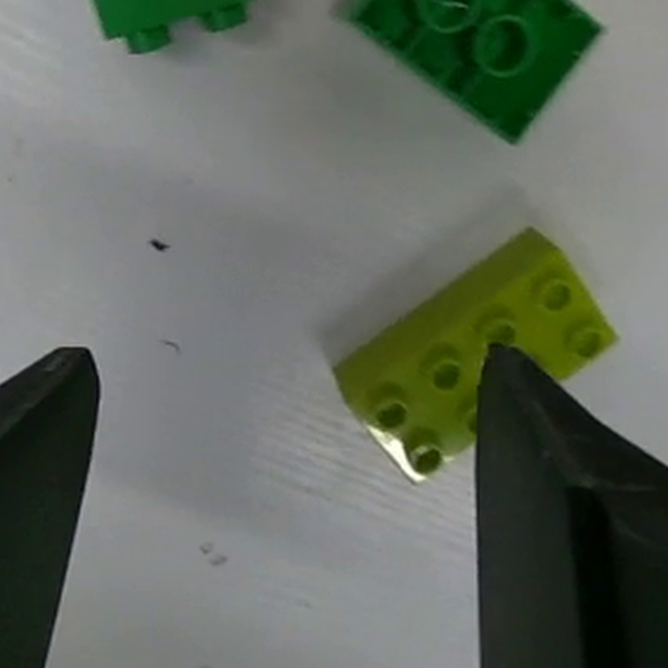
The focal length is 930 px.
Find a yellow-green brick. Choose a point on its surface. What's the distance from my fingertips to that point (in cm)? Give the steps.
Where the fingertips would meet: pixel (250, 374), depth ≈ 14.9 cm
Yellow-green brick: pixel (411, 381), depth ≈ 22.4 cm
Ahead = object depth − fingertip depth = 22.4 − 14.9 = 7.5 cm
Right of the fingertips ≈ 3.6 cm
Down from the fingertips ≈ 1.0 cm
Distance = √(ahead² + right² + down²) = √(7.5² + 3.6² + 1.0²) = 8.4 cm
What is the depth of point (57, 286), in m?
0.223
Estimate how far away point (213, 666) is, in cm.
26.8
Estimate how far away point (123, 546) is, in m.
0.250
